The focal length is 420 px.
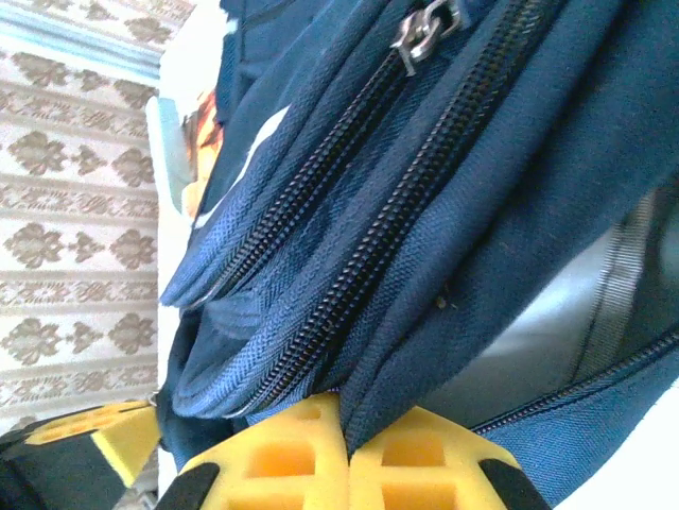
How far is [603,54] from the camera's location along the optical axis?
7.3 centimetres

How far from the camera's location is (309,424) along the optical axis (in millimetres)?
75

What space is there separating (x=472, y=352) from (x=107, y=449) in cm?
21.6

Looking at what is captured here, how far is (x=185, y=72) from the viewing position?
58.1cm

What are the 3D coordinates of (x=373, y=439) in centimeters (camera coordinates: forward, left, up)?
(6.9, -0.5, -3.1)

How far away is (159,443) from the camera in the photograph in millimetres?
239

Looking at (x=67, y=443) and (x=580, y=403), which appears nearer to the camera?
(x=580, y=403)

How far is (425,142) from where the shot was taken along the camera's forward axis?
0.073 meters

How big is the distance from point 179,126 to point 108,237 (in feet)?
0.978

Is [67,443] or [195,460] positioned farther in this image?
[67,443]

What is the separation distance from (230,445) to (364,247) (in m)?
0.040

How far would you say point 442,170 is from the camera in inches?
2.89

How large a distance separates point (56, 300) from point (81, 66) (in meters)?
0.378

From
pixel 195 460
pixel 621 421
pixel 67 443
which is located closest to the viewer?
pixel 195 460

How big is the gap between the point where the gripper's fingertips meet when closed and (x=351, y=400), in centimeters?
1.9

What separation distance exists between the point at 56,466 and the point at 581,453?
0.230 m

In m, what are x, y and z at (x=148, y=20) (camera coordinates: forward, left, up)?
(0.624, 0.297, 0.356)

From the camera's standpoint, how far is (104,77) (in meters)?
0.693

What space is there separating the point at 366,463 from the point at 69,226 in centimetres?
72.9

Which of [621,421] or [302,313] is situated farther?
[621,421]

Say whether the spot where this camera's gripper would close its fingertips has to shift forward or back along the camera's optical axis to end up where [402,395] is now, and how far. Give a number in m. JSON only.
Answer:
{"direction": "back", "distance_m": 0.021}

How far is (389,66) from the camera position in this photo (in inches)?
3.29

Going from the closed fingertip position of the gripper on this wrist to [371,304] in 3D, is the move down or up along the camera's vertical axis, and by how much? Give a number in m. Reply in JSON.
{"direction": "up", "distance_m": 0.026}

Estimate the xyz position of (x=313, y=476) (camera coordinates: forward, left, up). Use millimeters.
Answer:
(59, 4, -32)

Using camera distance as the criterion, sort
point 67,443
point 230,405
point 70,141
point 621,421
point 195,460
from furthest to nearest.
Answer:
point 70,141
point 67,443
point 621,421
point 230,405
point 195,460

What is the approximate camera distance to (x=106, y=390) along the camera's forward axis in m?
0.660

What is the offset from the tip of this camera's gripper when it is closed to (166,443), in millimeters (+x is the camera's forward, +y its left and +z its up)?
(142, 102, -72)
